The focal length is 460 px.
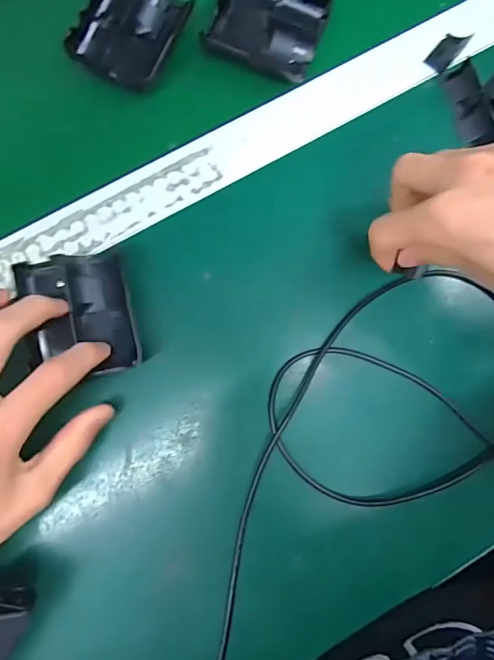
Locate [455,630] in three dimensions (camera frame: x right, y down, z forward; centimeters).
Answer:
(11.5, 16.5, 26.1)

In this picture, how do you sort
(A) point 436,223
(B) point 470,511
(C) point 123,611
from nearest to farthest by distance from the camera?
(A) point 436,223 → (C) point 123,611 → (B) point 470,511

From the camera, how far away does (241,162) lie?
0.330 m

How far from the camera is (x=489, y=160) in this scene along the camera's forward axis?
22.1cm

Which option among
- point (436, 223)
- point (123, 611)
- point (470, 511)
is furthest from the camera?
point (470, 511)

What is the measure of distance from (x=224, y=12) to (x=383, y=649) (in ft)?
1.397

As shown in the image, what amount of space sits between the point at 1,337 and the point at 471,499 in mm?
320

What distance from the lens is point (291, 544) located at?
31.4cm

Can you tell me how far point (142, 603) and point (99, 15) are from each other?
40.0cm

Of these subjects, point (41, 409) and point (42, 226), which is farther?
point (42, 226)

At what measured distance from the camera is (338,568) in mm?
312

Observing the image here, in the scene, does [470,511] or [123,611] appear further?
[470,511]

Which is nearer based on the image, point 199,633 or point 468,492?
point 199,633

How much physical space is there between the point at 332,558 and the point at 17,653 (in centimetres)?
19.8

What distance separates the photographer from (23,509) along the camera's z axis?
0.252 metres

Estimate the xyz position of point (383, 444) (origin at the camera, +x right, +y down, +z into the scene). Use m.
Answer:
(0.101, 0.084, 0.346)

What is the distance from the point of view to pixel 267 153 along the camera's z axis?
332mm

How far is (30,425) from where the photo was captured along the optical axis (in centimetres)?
24.3

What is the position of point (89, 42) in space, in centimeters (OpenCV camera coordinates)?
(-11.3, -20.6, 32.6)

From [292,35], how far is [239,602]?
1.276 feet

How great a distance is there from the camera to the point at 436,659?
24.2cm

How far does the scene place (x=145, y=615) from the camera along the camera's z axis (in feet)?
0.972

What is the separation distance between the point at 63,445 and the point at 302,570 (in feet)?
0.569
